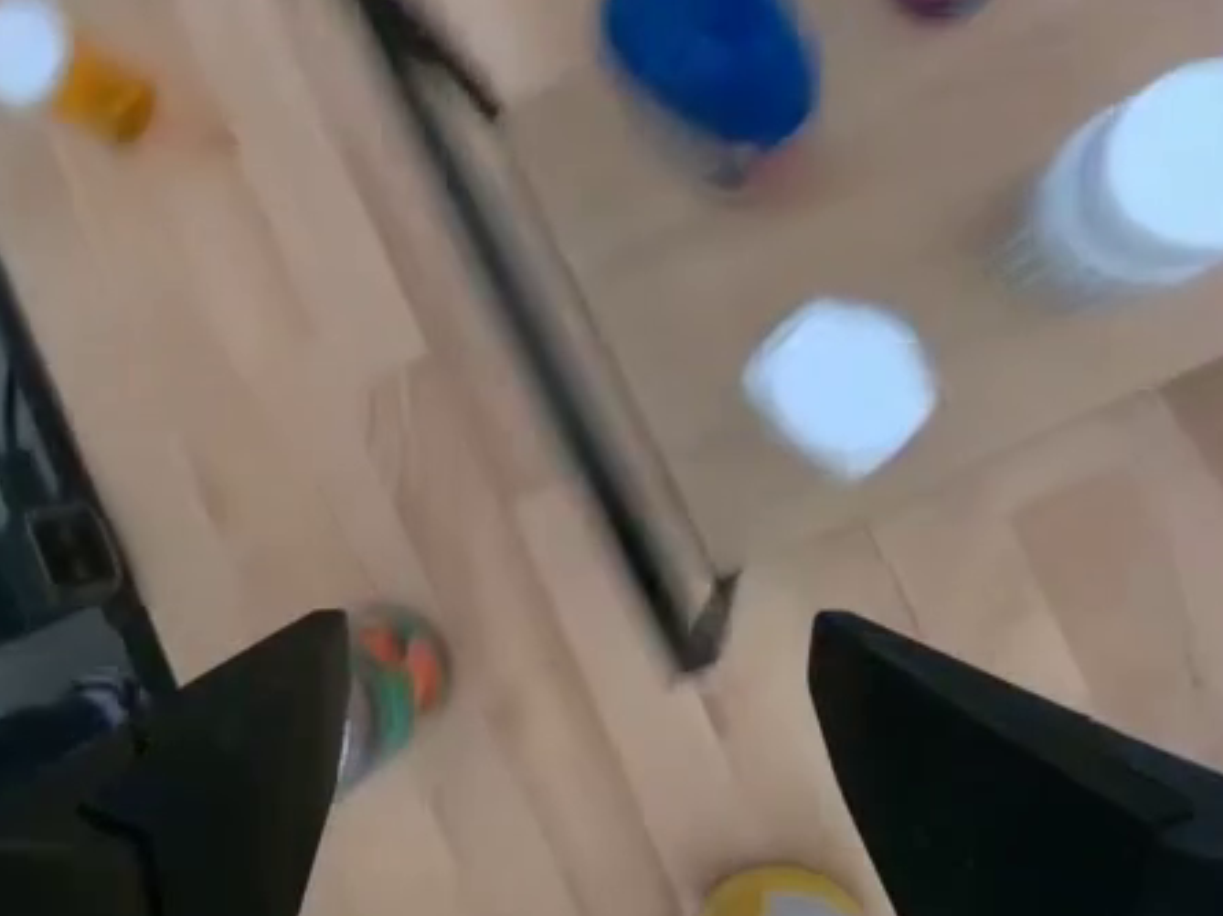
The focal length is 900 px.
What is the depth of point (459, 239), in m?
0.399
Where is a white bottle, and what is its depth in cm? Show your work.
Position in the image: (1185, 171)
Edge pixels: (1116, 106), (1211, 267)
Size in the image = √((1211 − 1116)² + (267 − 106)²) = 187 px
Physical size ≈ 4.4 cm
Distance = focal length × physical size ÷ size in the image = 900 × 4.4 ÷ 187 = 21.2 cm
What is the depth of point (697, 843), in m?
0.384
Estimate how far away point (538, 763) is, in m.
0.402
